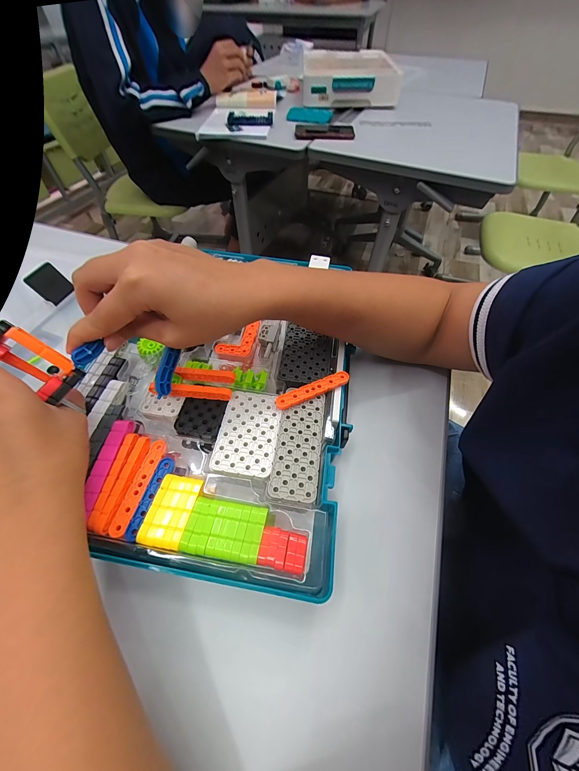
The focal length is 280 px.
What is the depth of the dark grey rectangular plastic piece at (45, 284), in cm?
34.4
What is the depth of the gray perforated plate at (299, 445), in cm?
24.3
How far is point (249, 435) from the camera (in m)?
0.245
